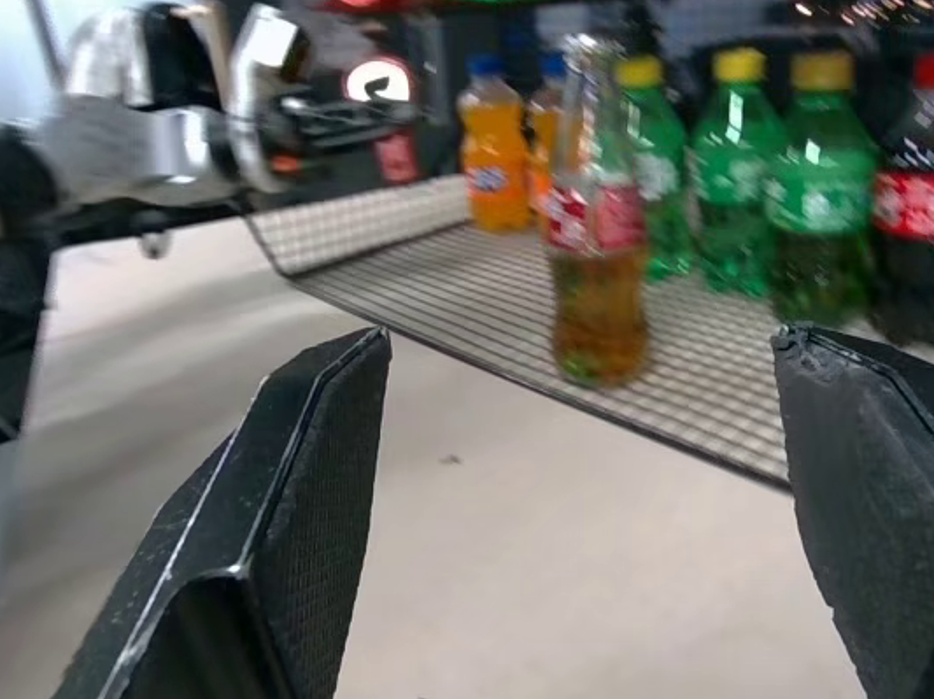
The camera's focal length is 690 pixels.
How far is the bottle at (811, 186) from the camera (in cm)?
36.9
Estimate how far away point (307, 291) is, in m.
0.540
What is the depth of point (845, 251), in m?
0.396
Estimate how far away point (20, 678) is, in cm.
22.6
